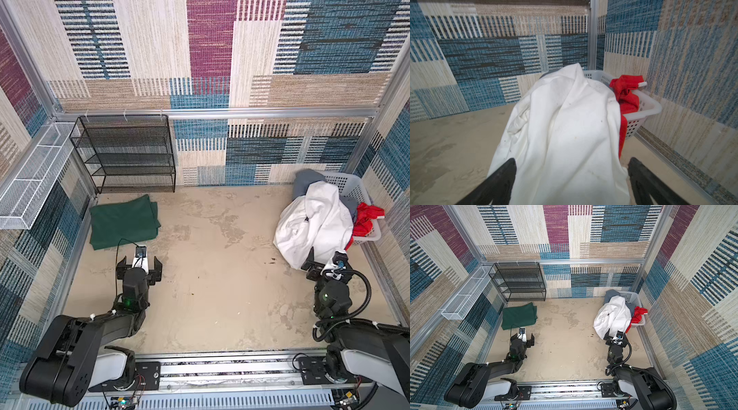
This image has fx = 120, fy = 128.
the red shirt at (x=625, y=95) side-to-side offset from the fingertips - 139 mm to the right
forward gripper travel left to the red shirt at (x=625, y=95) - 203 mm
